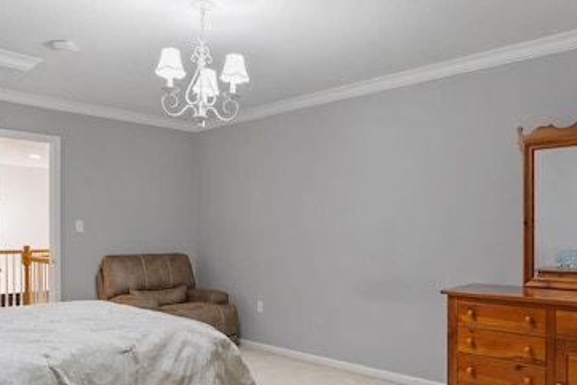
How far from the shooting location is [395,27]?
3.31m

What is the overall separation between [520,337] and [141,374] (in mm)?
2085

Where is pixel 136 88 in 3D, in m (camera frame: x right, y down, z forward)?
(-1.29, -0.88, 4.74)

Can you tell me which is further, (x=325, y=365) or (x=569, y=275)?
(x=325, y=365)

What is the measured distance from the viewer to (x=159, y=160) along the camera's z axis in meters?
5.89

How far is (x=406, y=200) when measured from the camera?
13.7 feet

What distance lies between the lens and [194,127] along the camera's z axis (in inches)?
240

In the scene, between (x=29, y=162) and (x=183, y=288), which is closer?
(x=183, y=288)

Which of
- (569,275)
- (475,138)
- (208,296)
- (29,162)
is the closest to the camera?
(569,275)

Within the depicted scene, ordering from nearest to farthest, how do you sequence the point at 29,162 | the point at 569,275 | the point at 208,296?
the point at 569,275
the point at 208,296
the point at 29,162

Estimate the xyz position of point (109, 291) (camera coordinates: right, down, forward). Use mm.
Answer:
(-1714, 958, 5146)

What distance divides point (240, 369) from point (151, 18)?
81.0 inches

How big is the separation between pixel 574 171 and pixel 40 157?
28.2 feet

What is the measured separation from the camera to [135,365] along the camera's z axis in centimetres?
251

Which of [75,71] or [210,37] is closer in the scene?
[210,37]

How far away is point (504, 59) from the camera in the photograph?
3696 mm

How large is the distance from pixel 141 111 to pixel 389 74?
2.62 meters

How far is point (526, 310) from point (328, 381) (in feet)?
5.91

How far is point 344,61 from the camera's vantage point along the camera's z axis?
3949 millimetres

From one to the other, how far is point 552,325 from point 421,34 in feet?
6.22

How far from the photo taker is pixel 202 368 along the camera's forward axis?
8.93ft

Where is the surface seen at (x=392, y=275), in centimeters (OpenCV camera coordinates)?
(83, 67, 425)

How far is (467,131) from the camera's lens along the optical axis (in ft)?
12.7
